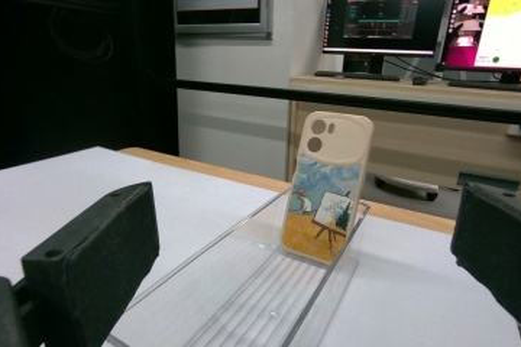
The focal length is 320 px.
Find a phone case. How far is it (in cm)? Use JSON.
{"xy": [326, 188], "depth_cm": 35.2}
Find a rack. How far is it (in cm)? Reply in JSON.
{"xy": [259, 304], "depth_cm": 29.0}
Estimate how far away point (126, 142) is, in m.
1.740
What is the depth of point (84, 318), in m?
0.061
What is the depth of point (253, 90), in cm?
132.4
